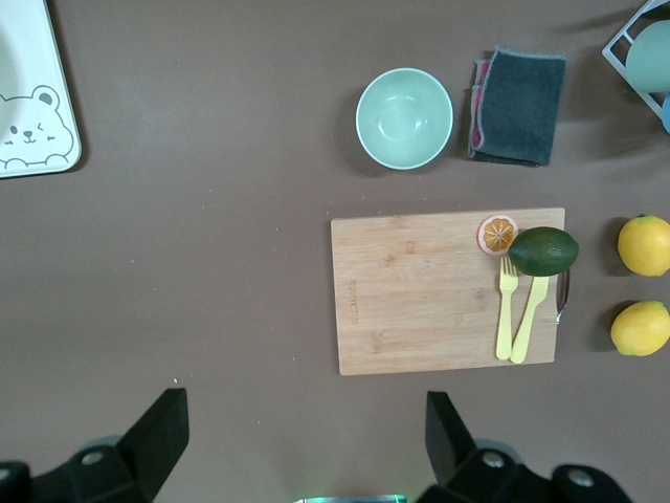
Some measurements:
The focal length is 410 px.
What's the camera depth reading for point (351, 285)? 58.5 cm
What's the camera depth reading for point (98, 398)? 63.3 cm
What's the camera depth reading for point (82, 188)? 56.5 cm
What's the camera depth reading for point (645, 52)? 45.7 cm
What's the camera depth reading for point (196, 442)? 65.2 cm
